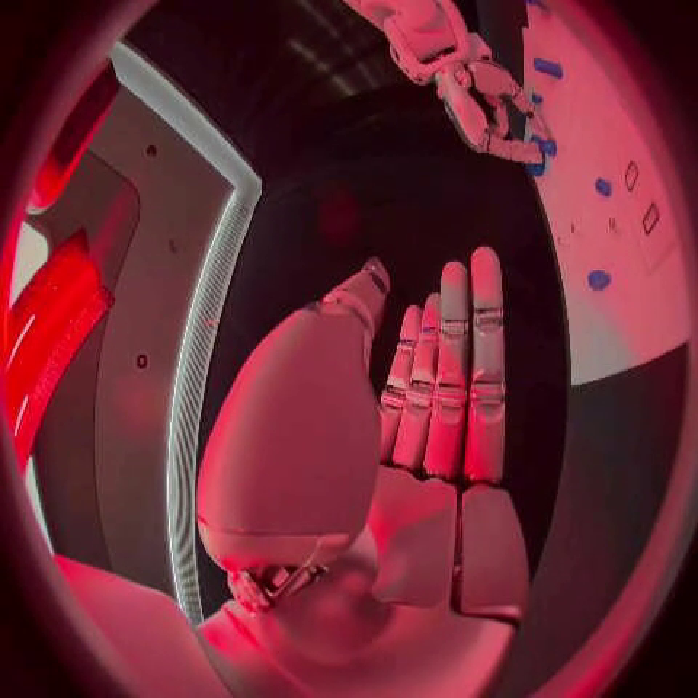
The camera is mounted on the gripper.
Operator: Guess how far the surface at (252,179) is from the lens. Tell me briefly.
Robot: 2.11 metres, roughly.
